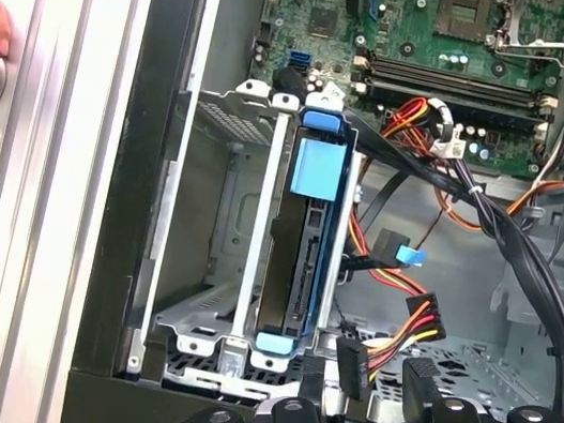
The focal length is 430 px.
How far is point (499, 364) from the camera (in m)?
0.33
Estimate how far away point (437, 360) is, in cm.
30.9
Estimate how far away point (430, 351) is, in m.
0.33
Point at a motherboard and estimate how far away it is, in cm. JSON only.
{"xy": [380, 29], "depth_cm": 34.0}
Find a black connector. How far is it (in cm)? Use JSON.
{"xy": [352, 352], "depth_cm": 17.4}
